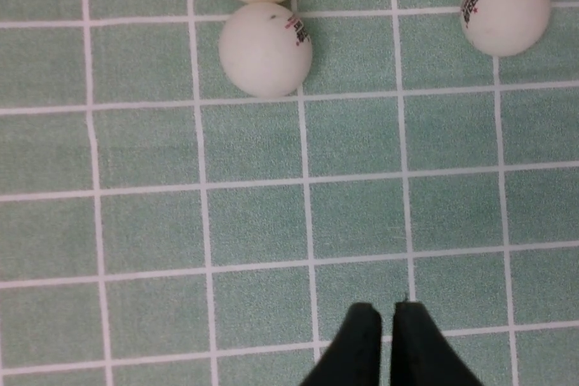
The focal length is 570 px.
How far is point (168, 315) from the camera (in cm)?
26.6
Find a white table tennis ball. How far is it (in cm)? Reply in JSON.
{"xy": [507, 0], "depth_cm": 24.4}
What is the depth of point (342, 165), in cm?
27.3
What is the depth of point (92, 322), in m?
0.263
